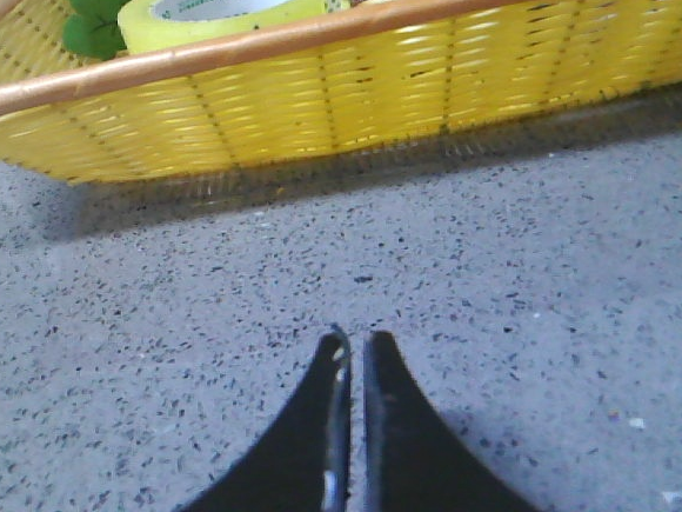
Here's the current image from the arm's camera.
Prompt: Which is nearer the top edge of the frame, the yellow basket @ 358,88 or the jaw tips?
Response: the yellow basket @ 358,88

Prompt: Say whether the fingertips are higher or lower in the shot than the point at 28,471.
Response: higher

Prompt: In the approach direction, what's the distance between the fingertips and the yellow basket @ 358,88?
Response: about 11.3 centimeters

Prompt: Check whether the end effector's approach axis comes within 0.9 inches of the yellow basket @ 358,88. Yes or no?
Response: no

